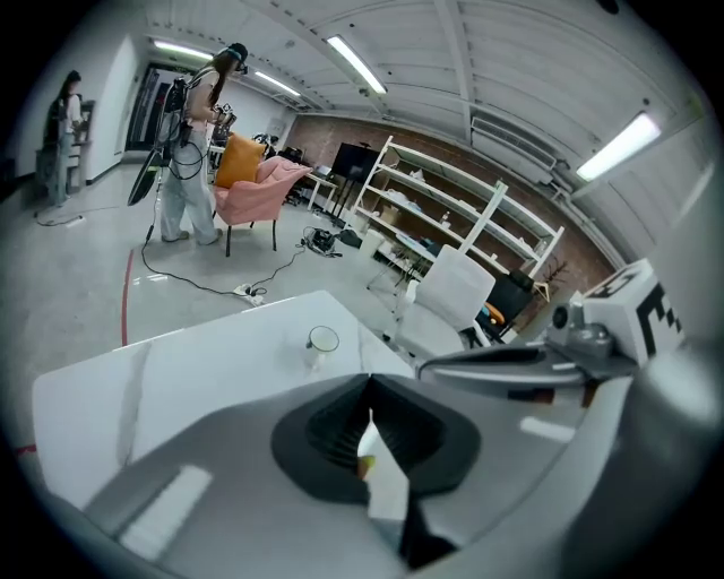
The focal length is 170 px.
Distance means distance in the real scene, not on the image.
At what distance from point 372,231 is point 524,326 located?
3096 mm

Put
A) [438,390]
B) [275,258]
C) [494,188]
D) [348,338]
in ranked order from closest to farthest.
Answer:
[438,390], [348,338], [275,258], [494,188]

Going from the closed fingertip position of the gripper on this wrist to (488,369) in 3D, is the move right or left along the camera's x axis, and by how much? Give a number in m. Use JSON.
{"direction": "right", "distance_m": 0.067}

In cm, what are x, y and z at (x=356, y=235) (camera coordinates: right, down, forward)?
(-18.5, -95.1, 296.2)

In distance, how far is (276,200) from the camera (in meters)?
1.284

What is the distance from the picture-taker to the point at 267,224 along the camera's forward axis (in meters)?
1.981

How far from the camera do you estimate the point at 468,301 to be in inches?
41.17

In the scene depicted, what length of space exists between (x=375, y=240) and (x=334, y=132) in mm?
3608

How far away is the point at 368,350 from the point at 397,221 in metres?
2.638

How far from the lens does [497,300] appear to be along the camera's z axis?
190.2 centimetres

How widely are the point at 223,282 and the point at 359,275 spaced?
1.392m

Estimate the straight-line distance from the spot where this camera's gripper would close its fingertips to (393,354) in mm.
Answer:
536

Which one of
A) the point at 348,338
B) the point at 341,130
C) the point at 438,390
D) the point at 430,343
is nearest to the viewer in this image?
the point at 438,390

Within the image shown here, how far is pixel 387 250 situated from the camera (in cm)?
274.7

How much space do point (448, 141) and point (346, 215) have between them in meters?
2.539

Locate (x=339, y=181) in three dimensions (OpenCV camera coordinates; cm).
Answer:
(-63.7, -250.9, 357.5)

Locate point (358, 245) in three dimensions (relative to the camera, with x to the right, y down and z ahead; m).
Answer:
(-0.159, -0.743, 2.886)

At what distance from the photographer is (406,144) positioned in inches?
110.23

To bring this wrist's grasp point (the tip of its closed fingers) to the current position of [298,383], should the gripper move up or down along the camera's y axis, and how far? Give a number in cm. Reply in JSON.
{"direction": "down", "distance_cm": 17.8}

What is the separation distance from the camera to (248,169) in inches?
46.56

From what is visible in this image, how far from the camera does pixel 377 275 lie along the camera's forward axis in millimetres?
2294

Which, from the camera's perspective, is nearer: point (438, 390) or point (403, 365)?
point (438, 390)

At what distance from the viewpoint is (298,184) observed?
3336mm

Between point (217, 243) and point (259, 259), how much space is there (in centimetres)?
43.4

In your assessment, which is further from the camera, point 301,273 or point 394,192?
point 394,192

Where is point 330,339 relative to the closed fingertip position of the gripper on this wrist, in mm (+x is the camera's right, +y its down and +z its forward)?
(-99, 73, 302)

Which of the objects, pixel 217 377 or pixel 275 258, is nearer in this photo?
pixel 217 377
